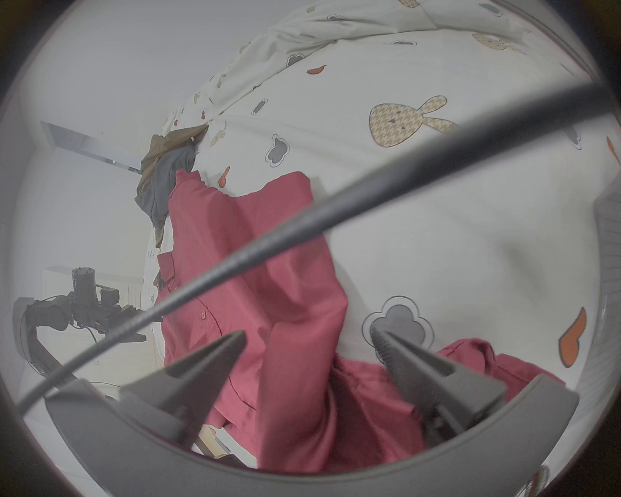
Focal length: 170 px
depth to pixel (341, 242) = 5.2 inches
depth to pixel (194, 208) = 7.7 inches
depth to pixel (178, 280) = 12.2 inches
